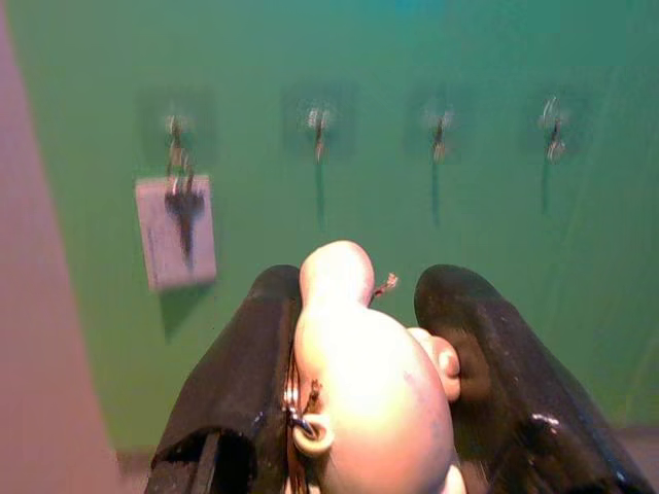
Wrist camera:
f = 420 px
What's the distance to the spot at (129,42) from the camera position?
[A] 28.2 cm
[B] 75.9 cm
[C] 46.3 cm
[D] 17.2 cm
-> [A]
Checking: how far is the spot at (381,361) from my camera right now?
[A] 4.1 cm
[B] 6.3 cm
[C] 2.6 cm
[D] 9.8 cm
-> [B]
the camera and the spot at (19,90) more than 20 cm apart?
[A] No
[B] Yes
-> [B]
Estimate, in the real 3D scene, the distance from the spot at (50,238) to the spot at (381,361).
[A] 76.8 cm
[B] 35.8 cm
[C] 164.9 cm
-> [B]
The spot at (519,101) — depth?
[A] 32.3 cm
[B] 58.7 cm
[C] 106.9 cm
-> [A]
